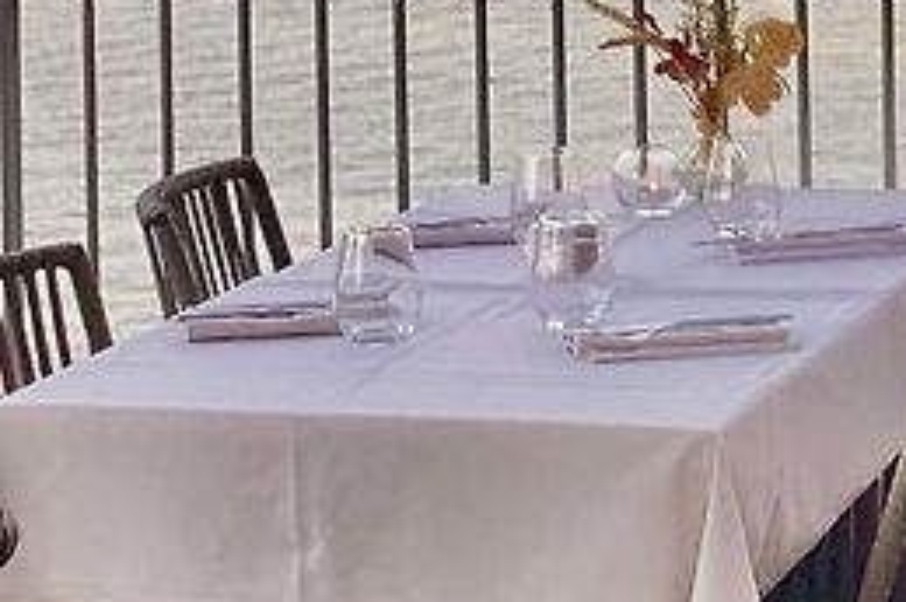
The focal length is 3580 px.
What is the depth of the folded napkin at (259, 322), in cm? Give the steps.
Edges: (181, 325), (336, 317)
Actual span: about 17.7 cm
Span in the image = sqrt((336 - 181)^2 + (325 - 317)^2) = 155 px
Distance = focal length * actual span / span in the image = 3580 * 17.7 / 155 = 408.8 cm
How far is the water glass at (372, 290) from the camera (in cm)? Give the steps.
Edges: (377, 225), (377, 343)
Actual span: about 13.4 cm
Span in the image = 343 - 225 = 118 px
Distance = focal length * actual span / span in the image = 3580 * 13.4 / 118 = 406.5 cm
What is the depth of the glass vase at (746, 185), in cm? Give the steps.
Edges: (741, 130), (741, 236)
Actual span: about 14.0 cm
Span in the image = 236 - 130 = 106 px
Distance = focal length * actual span / span in the image = 3580 * 14.0 / 106 = 472.8 cm
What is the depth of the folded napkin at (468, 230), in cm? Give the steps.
Edges: (410, 232), (515, 232)
Actual span: about 13.7 cm
Span in the image = 515 - 410 = 105 px
Distance = focal length * actual span / span in the image = 3580 * 13.7 / 105 = 467.1 cm
